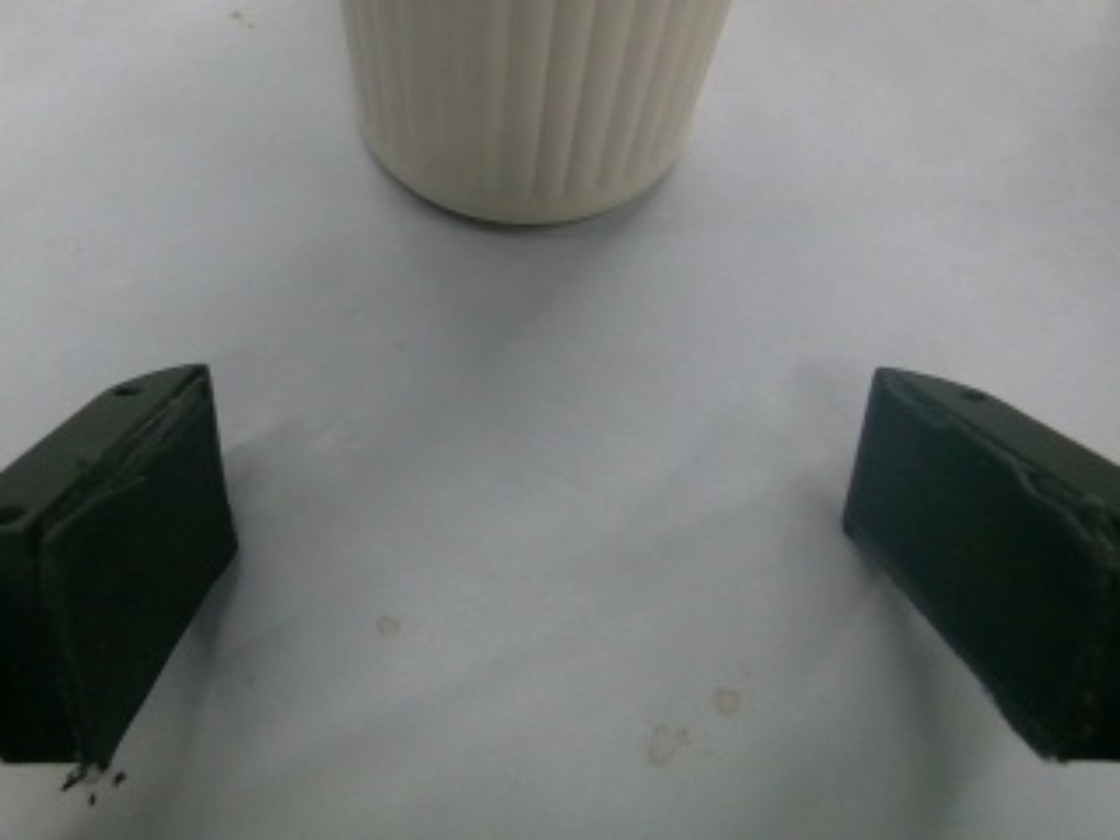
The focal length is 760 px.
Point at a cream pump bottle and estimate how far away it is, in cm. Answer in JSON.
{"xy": [537, 92], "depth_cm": 10.0}
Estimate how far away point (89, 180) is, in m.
0.125
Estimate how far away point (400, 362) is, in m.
0.112
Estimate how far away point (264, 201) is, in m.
0.124
